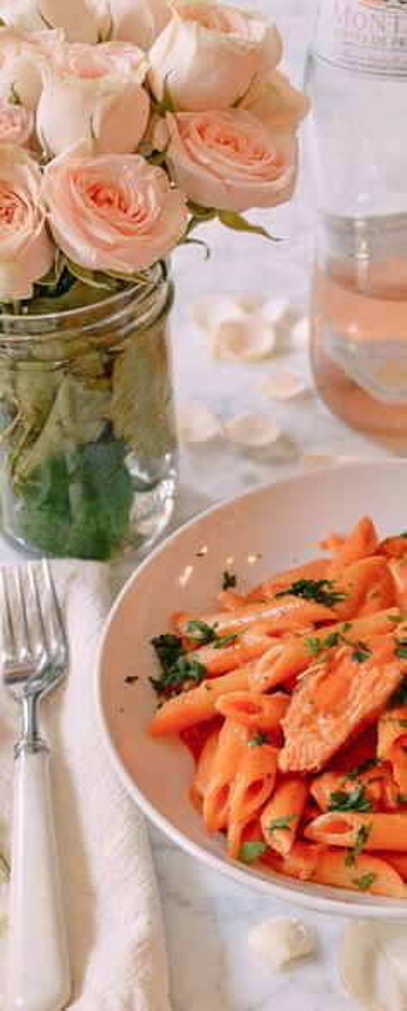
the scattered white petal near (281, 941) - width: 0.9 inches.
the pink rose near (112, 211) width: 2.1 inches.
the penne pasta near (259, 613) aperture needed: 0.4 inches.
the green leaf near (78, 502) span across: 1.9 inches.
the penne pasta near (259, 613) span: 2.4 inches.
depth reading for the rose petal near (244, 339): 45.1 inches.
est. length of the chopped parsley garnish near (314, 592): 1.0 inches.
